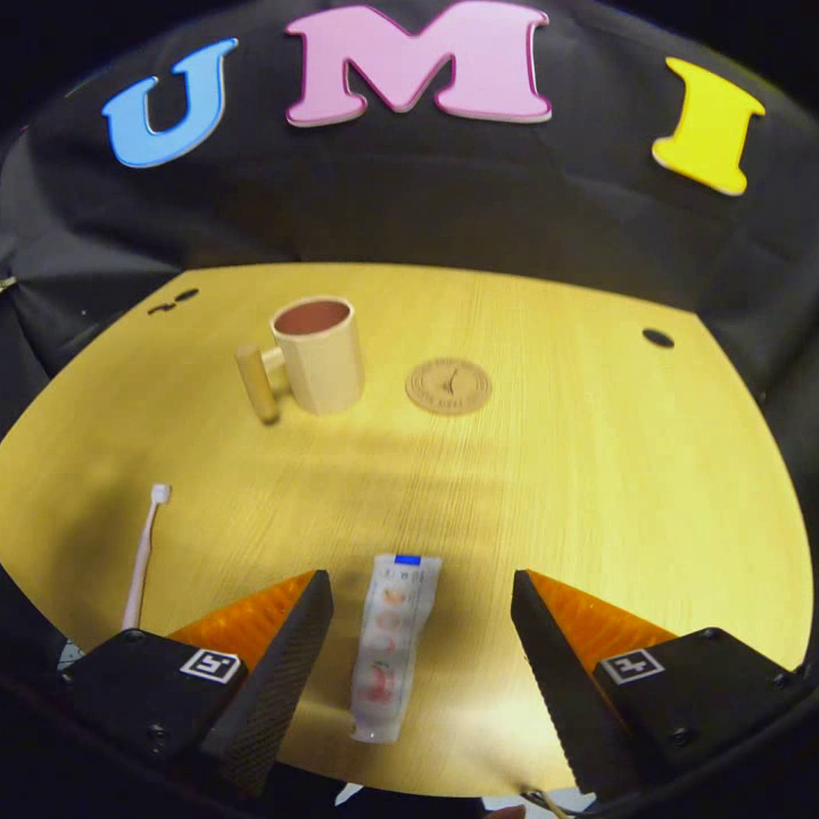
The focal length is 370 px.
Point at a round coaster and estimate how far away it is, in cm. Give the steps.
Location: (448, 385)
Endpoints: (405, 387), (491, 387)
Span in pixels = 491 - 405 = 86 px
True span ≈ 9.5 cm
Distance = focal length · true span / span in pixels = 370 · 9.5 / 86 = 40.9 cm
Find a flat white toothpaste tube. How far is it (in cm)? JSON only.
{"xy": [393, 643], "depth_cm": 19.6}
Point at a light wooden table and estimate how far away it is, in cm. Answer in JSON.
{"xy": [603, 477], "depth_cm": 30.0}
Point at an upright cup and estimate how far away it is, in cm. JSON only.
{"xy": [317, 353], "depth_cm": 30.1}
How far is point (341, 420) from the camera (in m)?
0.351
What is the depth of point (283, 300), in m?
0.541
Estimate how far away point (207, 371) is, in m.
0.416
